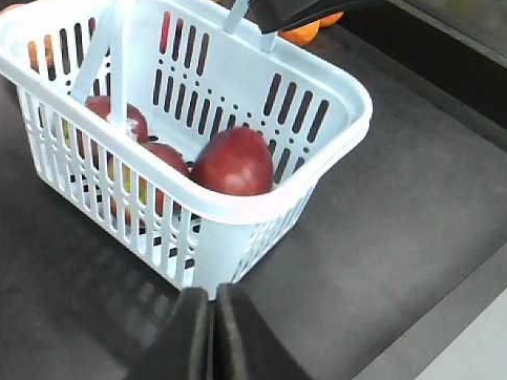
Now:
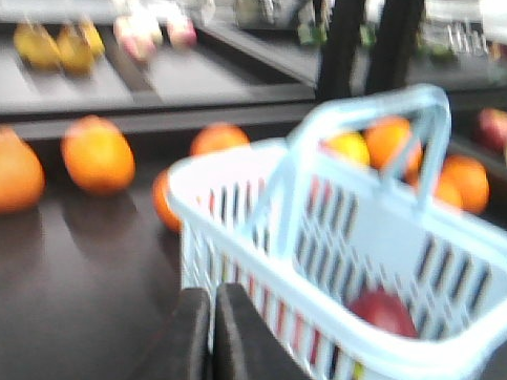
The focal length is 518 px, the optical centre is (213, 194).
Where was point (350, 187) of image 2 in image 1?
[201, 20]
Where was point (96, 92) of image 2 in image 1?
out of view
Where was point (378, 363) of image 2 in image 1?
[217, 216]
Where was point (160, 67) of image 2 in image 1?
out of view
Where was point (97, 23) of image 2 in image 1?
out of view
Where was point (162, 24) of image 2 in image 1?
out of view
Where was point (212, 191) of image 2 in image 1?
[49, 35]
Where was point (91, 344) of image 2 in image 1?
out of view
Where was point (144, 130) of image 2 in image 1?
out of view
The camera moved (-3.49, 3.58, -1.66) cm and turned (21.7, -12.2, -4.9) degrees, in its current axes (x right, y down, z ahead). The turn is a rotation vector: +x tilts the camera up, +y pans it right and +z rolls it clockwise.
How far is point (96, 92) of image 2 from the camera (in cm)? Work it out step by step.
Same point in image 1: out of view, so can't triangulate
Depth by eye ≈ 113.9 cm
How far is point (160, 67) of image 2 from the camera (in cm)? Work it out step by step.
Same point in image 1: out of view, so can't triangulate
Depth by eye ≈ 137.6 cm
